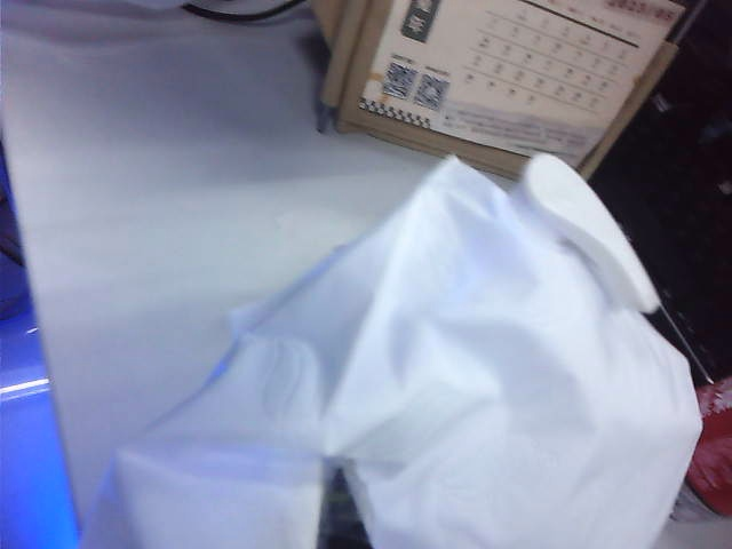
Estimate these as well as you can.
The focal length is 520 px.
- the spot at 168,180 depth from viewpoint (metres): 0.27
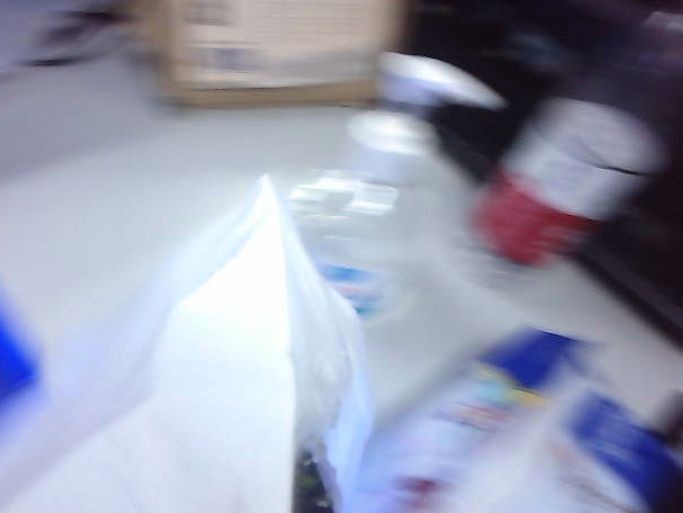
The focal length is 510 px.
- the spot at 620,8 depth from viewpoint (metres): 0.38
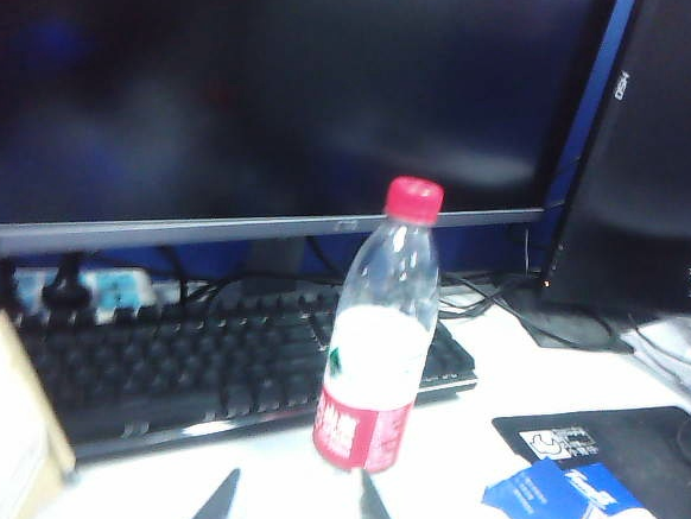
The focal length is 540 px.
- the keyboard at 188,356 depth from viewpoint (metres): 0.42
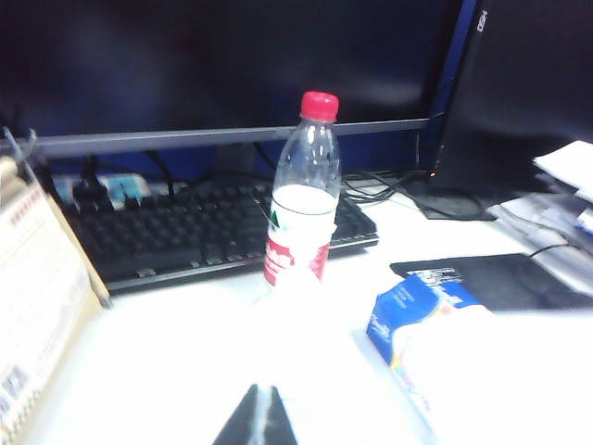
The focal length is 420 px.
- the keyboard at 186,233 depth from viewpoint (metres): 0.48
